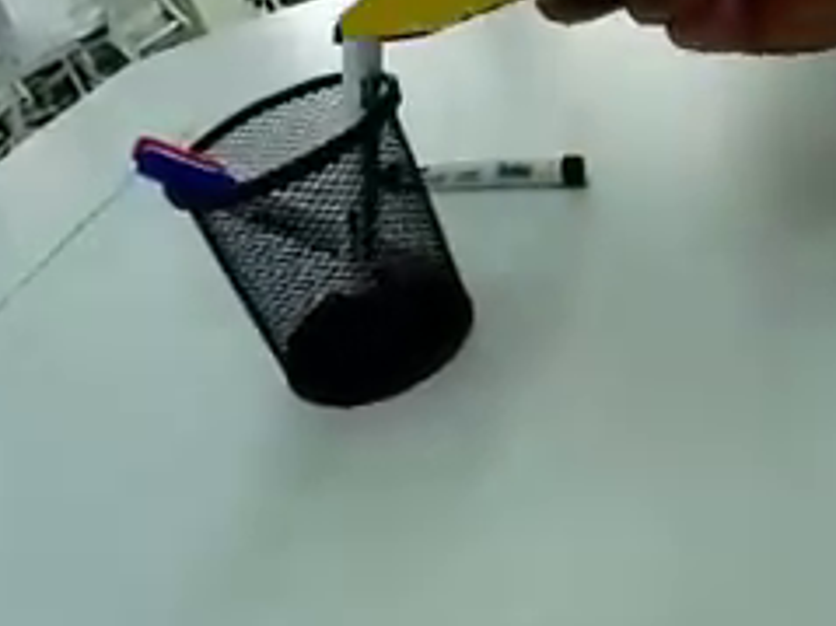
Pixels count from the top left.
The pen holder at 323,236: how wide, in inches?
2.8 in.
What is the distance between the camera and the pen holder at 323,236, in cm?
23.0 cm.
